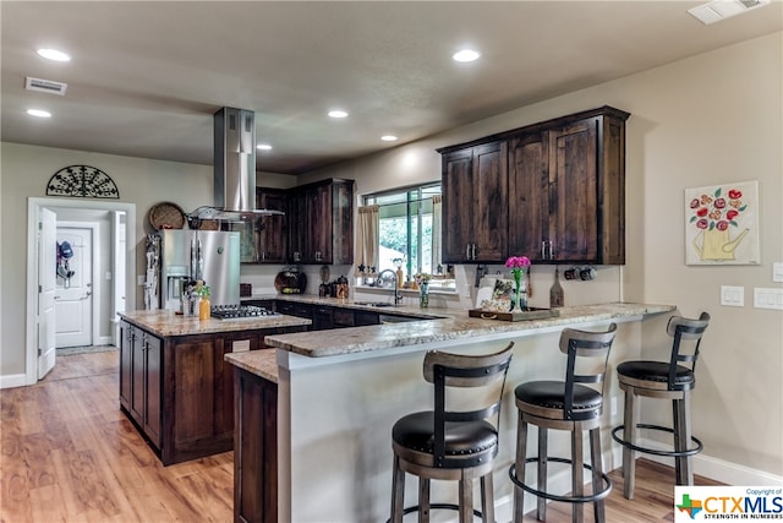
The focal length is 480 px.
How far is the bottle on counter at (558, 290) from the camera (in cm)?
393.8
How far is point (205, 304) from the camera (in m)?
3.90
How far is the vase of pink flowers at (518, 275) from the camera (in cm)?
277.7
